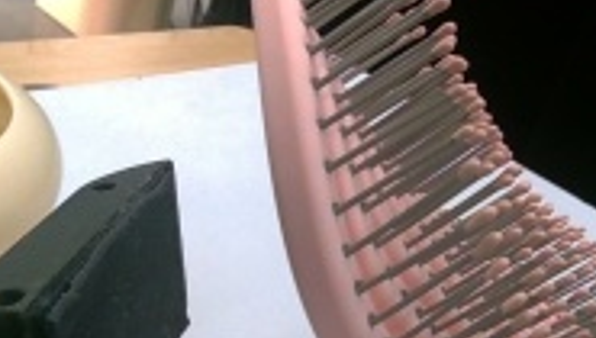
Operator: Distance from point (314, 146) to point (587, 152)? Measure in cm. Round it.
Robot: Around 117 centimetres, point to point.
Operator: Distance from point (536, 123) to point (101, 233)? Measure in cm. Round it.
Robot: Around 121 centimetres, point to point.
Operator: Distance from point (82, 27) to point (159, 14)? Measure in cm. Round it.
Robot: Around 33 centimetres, point to point.
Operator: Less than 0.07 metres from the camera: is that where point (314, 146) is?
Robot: No.
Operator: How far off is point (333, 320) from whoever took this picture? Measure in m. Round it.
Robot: Its depth is about 0.09 metres.
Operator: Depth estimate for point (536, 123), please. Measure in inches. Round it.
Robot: The depth is 47 inches.
